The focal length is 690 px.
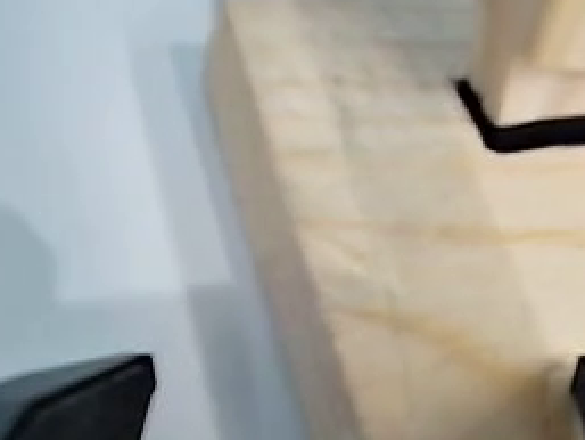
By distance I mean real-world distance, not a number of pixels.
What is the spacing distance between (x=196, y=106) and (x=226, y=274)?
4.3 centimetres

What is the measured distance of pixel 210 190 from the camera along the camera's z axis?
0.484 feet

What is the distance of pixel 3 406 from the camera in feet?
0.231

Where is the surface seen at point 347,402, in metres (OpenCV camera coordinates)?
(0.008, 0.025, 0.094)

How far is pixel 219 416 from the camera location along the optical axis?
4.66 inches

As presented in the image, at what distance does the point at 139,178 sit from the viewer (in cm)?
14.7

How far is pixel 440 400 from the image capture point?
0.308ft

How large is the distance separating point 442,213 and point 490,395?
0.032m

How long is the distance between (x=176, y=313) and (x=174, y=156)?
3.7 cm

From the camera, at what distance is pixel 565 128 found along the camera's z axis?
0.408 feet

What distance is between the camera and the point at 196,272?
13.6 centimetres

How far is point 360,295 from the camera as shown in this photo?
0.102 m

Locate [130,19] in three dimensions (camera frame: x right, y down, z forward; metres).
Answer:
(-0.037, -0.044, 0.174)

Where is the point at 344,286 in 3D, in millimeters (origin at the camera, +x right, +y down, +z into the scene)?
(8, 10, 103)

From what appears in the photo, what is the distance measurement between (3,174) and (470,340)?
97 millimetres

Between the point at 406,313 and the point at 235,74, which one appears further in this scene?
the point at 235,74

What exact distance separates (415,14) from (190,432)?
0.088 metres

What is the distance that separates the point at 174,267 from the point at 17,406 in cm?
6.7

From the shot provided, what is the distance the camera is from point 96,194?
14.3 cm
